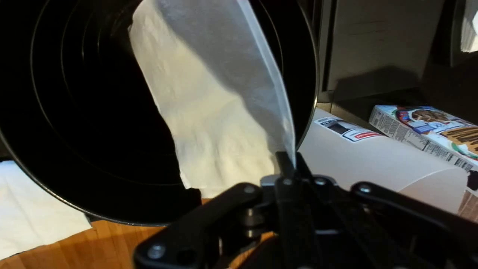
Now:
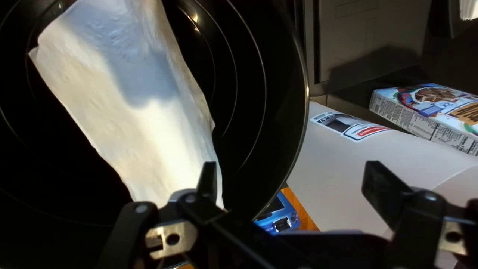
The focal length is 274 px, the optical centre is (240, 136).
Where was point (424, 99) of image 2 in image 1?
[420, 118]
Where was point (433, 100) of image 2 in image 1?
[428, 120]
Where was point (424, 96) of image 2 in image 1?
[420, 116]
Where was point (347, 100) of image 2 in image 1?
[349, 111]
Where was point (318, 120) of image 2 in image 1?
[321, 122]
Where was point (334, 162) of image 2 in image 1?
[331, 159]
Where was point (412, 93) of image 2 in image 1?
[409, 112]
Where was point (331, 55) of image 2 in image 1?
[339, 67]
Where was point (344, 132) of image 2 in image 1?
[343, 134]
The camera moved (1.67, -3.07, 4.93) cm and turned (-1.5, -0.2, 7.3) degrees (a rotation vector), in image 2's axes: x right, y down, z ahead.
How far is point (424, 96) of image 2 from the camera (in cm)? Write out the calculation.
Same point in image 1: (420, 116)
Lens distortion: small
Corrected for the turn = (420, 116) rotated by (1.5, 0.2, -7.3) degrees = (417, 86)
Shift in y = 86 − 96 = -10 px
Pixels from centre = 86 − 136 = -50 px
Depth = (focal length × move down − pixels from centre × move ahead) / shift = (274 × (-3.07) − (-50) × 4.93) / (-10) = (-841.18 − (-246.5)) / (-10) = -594.68 / (-10) = 59.5 cm
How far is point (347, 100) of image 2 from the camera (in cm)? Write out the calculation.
Same point in image 1: (349, 111)
Lens distortion: small
Corrected for the turn = (349, 111) rotated by (1.5, 0.2, -7.3) degrees = (346, 90)
Shift in y = 90 − 100 = -10 px
Pixels from centre = 90 − 136 = -46 px
Depth = (focal length × move down − pixels from centre × move ahead) / shift = (274 × (-3.07) − (-46) × 4.93) / (-10) = (-841.18 − (-226.78)) / (-10) = -614.4 / (-10) = 61.4 cm
